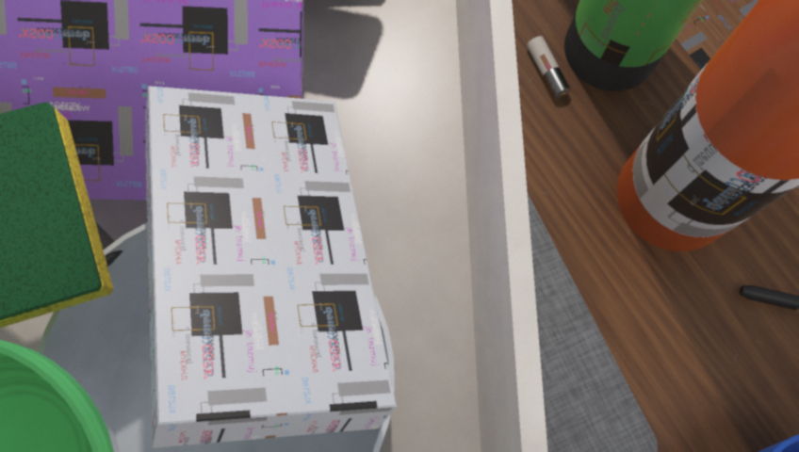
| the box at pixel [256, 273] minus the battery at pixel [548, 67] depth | -21.5 centimeters |
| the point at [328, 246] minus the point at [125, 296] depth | -9.4 centimeters |
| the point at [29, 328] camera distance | 54.1 centimeters |
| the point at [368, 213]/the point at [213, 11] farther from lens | the point at [368, 213] |
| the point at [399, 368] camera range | 53.6 centimeters |
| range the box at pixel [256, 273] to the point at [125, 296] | 16.1 centimeters |
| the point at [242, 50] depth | 49.1 centimeters |
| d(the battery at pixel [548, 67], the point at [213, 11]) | 26.0 centimeters |
